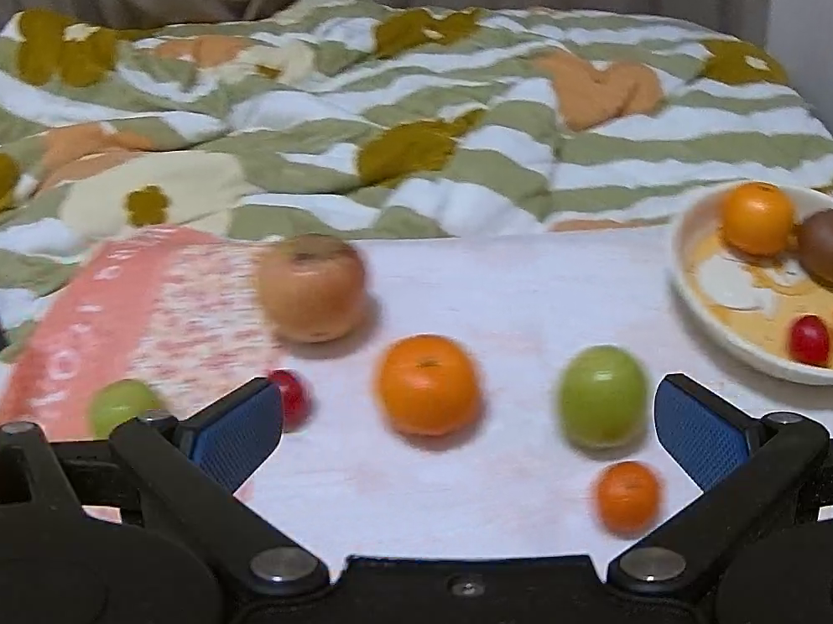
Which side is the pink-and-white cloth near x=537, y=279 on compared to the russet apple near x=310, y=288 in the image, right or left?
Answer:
right
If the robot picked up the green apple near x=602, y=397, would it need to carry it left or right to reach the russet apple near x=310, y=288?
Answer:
left
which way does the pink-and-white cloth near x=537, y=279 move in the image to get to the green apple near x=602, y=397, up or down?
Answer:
down
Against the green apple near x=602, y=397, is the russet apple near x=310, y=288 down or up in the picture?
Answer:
up
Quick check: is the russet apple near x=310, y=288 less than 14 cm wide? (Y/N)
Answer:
Y.
